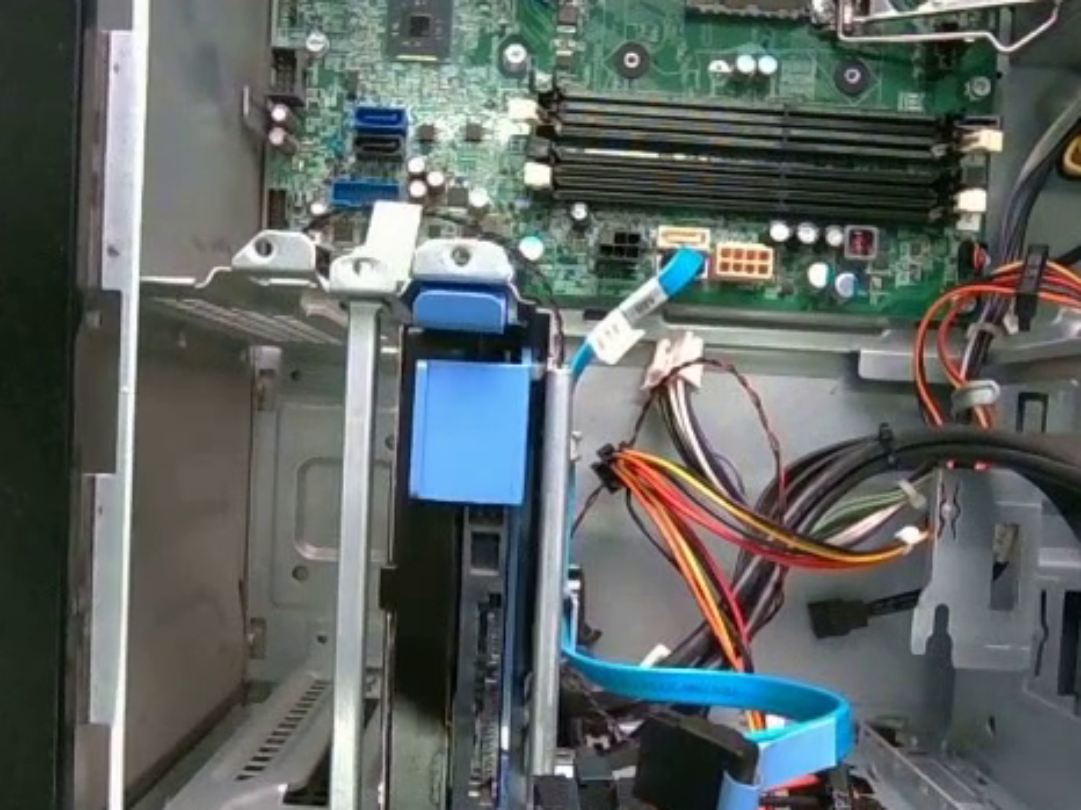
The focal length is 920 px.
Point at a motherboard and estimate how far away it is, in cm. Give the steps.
Pixel: (606, 80)
Opposite edges: (273, 84), (992, 109)
Span in the image = √((992 - 273)² + (109 - 84)²) = 719 px
True span ≈ 24.0 cm
Depth = focal length · true span / span in the image = 920 · 24.0 / 719 = 30.7 cm
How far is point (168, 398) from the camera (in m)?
0.241
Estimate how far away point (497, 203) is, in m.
0.306
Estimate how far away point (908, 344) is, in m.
0.320
